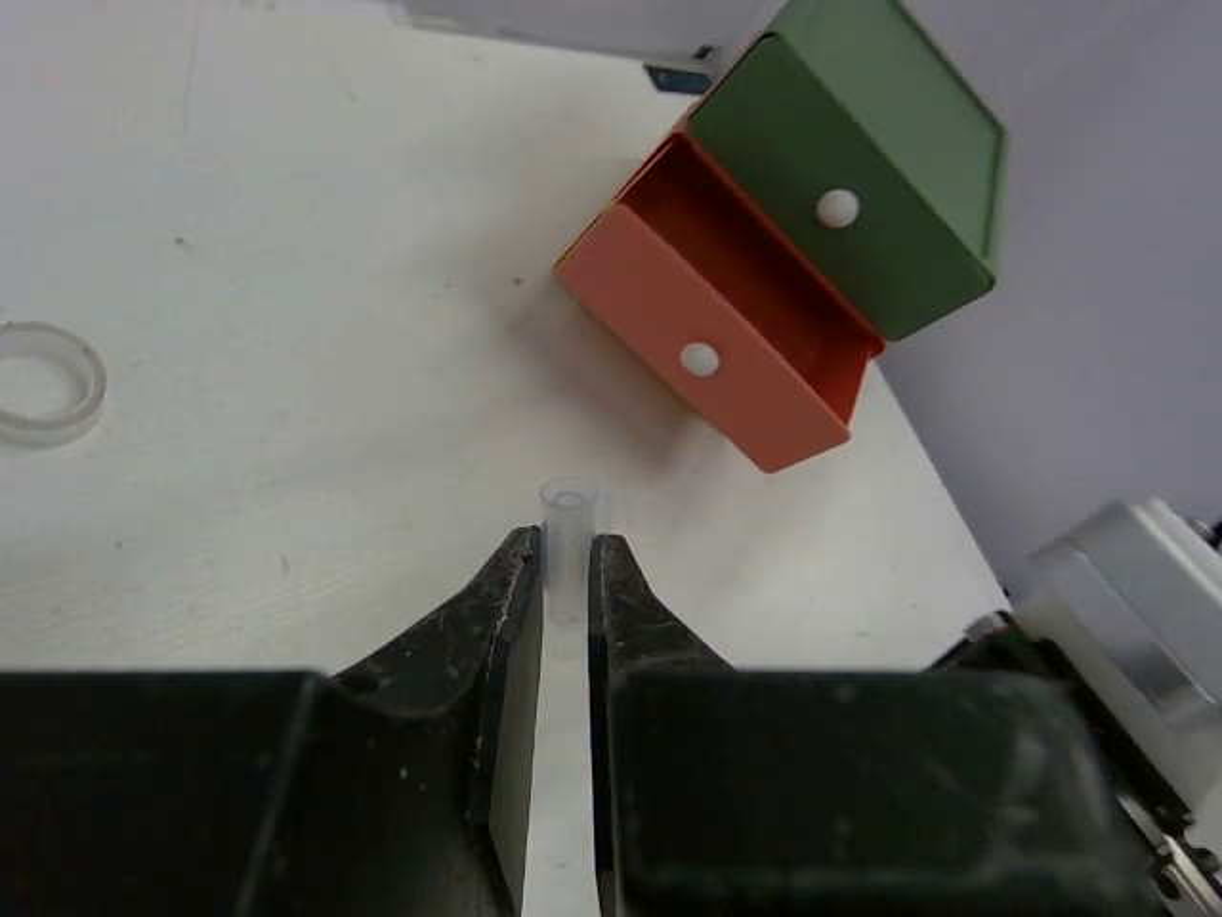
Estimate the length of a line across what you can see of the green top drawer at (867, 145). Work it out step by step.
True span ≈ 17.8 cm
Edges: (764, 36), (992, 277)
Apparent span = √((992 − 764)² + (277 − 36)²) = 332 px
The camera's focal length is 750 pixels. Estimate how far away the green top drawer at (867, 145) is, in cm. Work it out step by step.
Depth = focal length × true span ÷ apparent span = 750 × 17.8 ÷ 332 = 40.2 cm
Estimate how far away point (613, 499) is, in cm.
49.1
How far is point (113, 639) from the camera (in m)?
0.306
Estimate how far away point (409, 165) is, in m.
0.498
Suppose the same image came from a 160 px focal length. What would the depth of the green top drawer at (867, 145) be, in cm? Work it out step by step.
Depth = focal length × true span ÷ apparent span = 160 × 17.8 ÷ 332 = 8.6 cm
